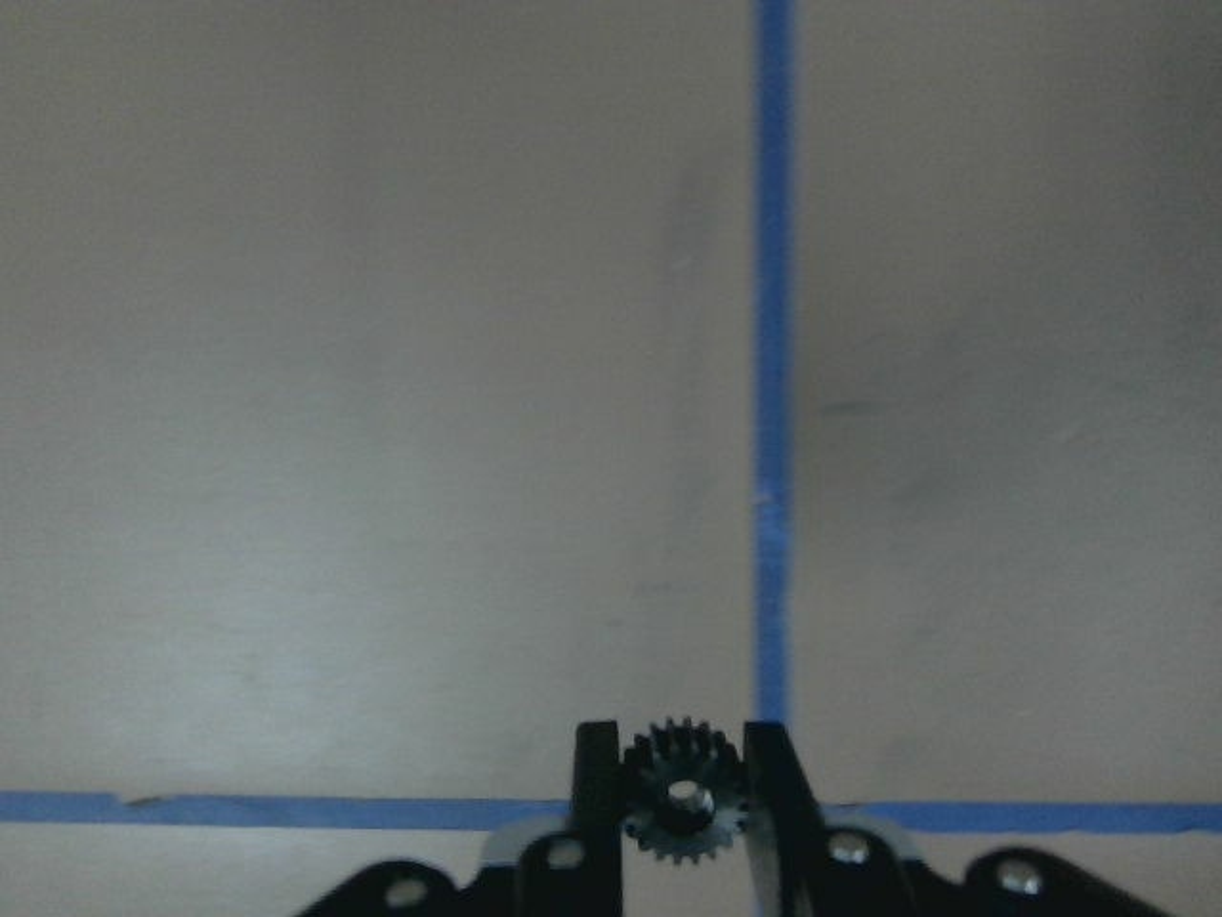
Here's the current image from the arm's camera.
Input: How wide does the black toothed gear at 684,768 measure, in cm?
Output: Around 1.7 centimetres
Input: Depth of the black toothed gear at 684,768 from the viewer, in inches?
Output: Around 5.4 inches
